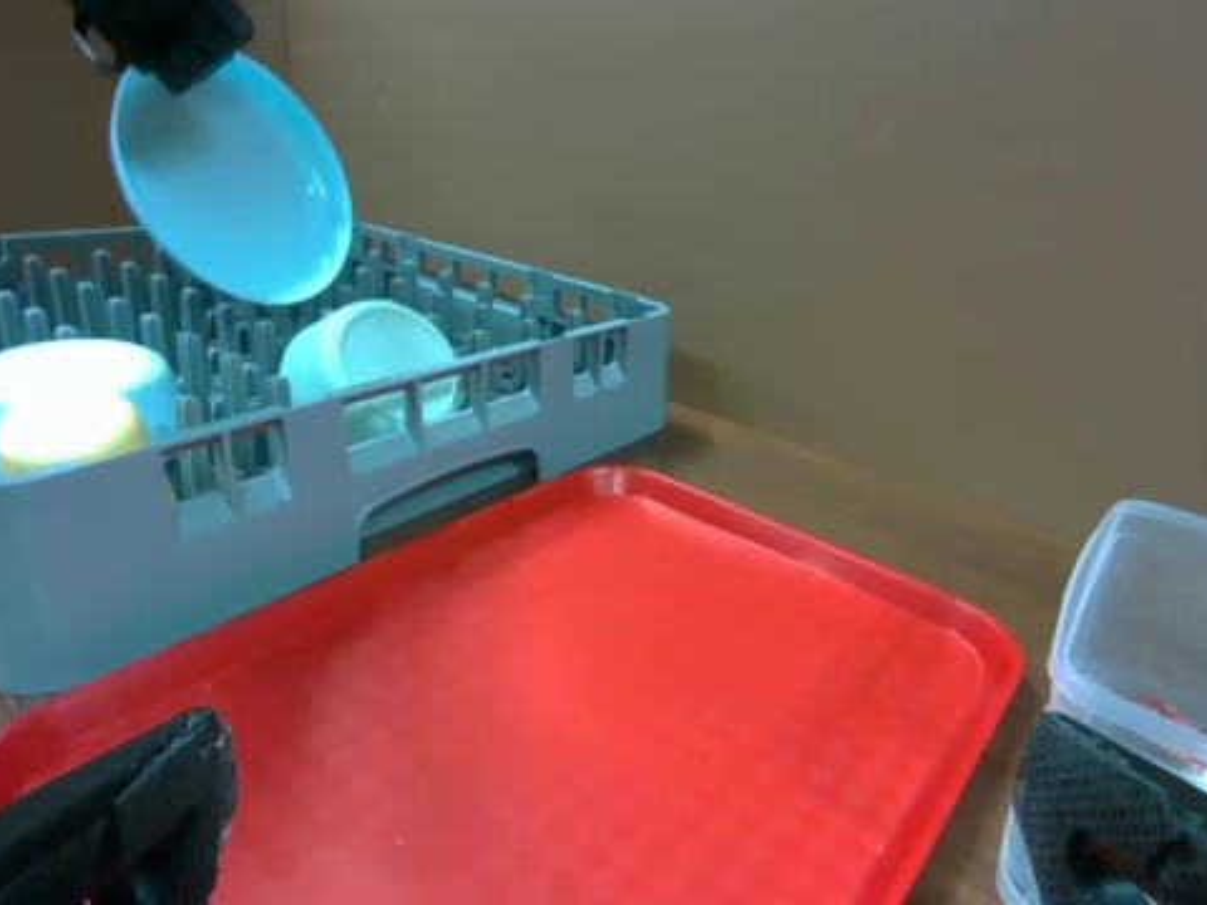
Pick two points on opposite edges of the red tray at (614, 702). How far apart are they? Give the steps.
Actual span ≈ 41.2 cm
Opposite edges: (91, 686), (1014, 686)
Span in the image = 1014 - 91 = 923 px
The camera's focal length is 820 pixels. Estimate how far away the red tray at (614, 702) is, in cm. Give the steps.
Distance from the camera = focal length × actual span / span in the image = 820 × 41.2 / 923 = 36.6 cm
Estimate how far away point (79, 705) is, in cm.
32.5
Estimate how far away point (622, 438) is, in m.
0.641
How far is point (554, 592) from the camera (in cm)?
45.2
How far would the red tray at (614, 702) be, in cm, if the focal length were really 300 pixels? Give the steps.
Distance from the camera = focal length × actual span / span in the image = 300 × 41.2 / 923 = 13.4 cm
